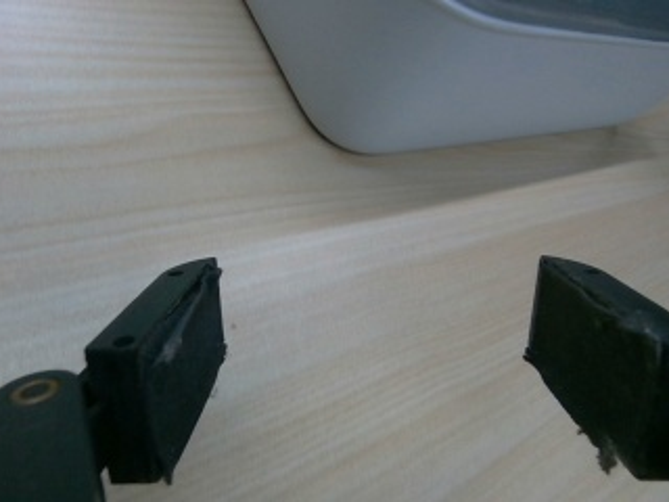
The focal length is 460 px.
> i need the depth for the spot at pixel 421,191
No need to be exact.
22 centimetres.
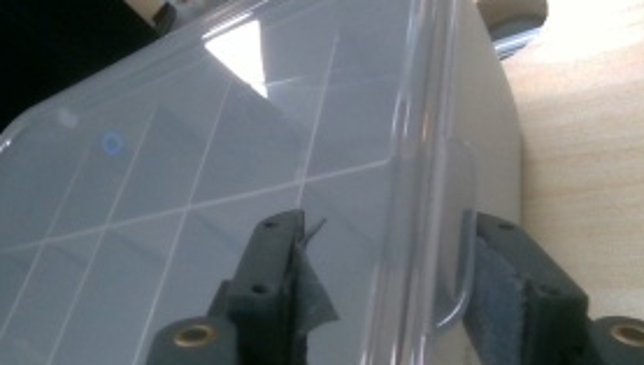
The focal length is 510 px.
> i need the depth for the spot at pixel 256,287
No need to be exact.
8 centimetres.
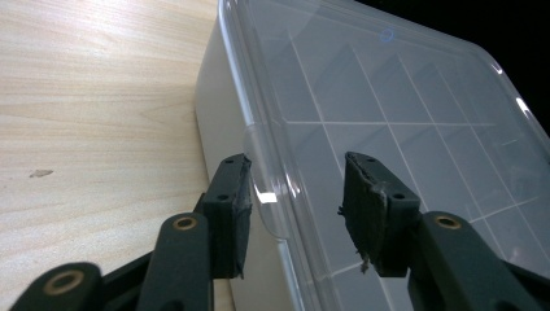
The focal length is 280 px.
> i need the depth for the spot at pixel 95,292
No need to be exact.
5 centimetres.
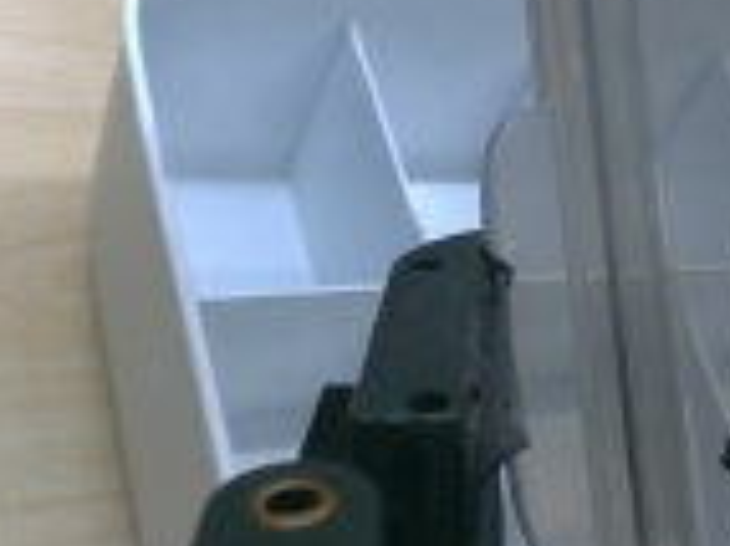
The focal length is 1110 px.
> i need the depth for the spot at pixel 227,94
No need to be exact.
27 centimetres.
